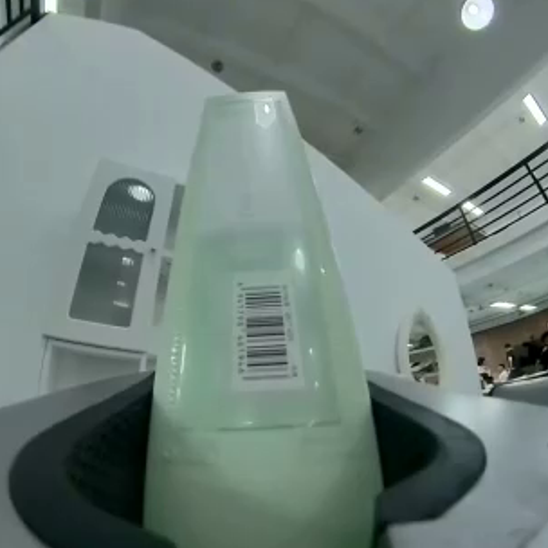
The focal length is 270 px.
- To grasp the barcode sticker, what opening width is needed? In m, please. Round it.
- around 0.02m
- If you measured the barcode sticker with a tape, what would you get along its longest side? In m, please. Round it.
- around 0.04m
- What is the distance between the camera and the barcode sticker? In m, please. Round it.
- around 0.10m
